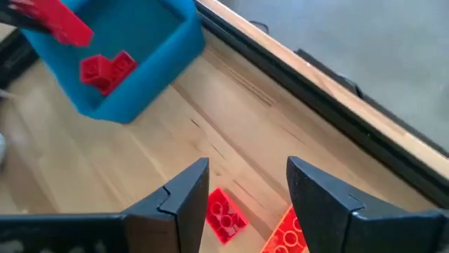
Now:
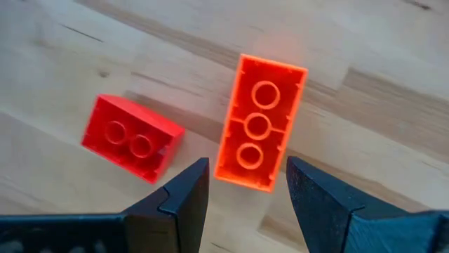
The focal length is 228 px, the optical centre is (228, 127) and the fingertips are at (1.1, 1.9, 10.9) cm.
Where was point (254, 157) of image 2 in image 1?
out of view
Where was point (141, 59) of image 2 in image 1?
[239, 175]
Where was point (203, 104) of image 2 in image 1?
[264, 213]
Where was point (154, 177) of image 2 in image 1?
[225, 241]
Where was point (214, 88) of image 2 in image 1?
[272, 207]
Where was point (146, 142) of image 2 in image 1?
[229, 220]
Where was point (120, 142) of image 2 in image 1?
[217, 215]
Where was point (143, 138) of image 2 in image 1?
[229, 217]
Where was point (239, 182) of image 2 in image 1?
out of view
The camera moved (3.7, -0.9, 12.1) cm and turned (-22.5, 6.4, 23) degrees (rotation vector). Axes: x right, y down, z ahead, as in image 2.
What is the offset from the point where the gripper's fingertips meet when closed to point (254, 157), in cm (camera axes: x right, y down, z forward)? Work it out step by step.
In image 1: out of view, so can't triangulate
Depth by eye: about 11.7 cm
Right of the camera = (x - centre x) * depth / focal length = (254 - 228) * 11.7 / 228 = 1.3 cm
Down from the camera = (y - centre y) * depth / focal length = (157 - 127) * 11.7 / 228 = 1.5 cm
Offset = (right, down, depth) - fingertips = (1.3, 1.5, 11.7) - (1.1, 1.9, 10.9) = (0.2, -0.4, 0.8) cm
Between the fingers? maybe
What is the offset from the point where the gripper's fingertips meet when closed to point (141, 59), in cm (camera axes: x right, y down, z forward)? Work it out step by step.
In image 1: (239, 175)
Lens distortion: small
Corrected for the turn = (239, 175) rotated by (22.5, -6.4, -23) degrees = (214, 84)
Parallax in x = 214 - 141 = 73 px
Pixels from centre = 214 - 228 = -14 px
Depth = (focal length * move right - pixels from centre * move ahead) / parallax = (228 * 3.7 - (-14) * 12.1) / 73 = (843.6 - (-169.4)) / 73 = 1013 / 73 = 13.9 cm
Right of the camera = (x - centre x) * depth / focal length = (141 - 228) * 13.9 / 228 = -5.3 cm
Down from the camera = (y - centre y) * depth / focal length = (59 - 127) * 13.9 / 228 = -4.1 cm
Offset = (right, down, depth) - fingertips = (-5.3, -4.1, 13.9) - (1.1, 1.9, 10.9) = (-6.4, -6.0, 3.0) cm
Between the fingers? no
